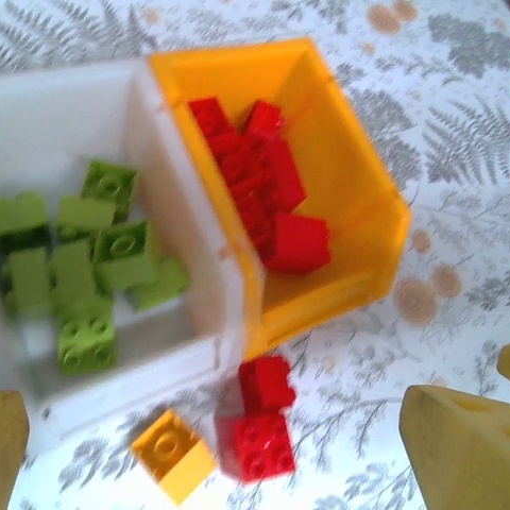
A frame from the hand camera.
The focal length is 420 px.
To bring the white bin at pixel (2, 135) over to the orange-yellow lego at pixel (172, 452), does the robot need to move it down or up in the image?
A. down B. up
A.
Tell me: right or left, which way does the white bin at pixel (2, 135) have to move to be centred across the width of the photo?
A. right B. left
A.
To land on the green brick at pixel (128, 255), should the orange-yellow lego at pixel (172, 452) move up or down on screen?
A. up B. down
A.
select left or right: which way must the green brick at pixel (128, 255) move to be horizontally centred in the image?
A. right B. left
A.
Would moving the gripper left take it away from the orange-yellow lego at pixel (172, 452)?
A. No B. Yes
A.
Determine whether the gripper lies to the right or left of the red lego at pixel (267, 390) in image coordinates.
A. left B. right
A.
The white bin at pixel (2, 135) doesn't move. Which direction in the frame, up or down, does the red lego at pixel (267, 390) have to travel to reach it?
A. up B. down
A.
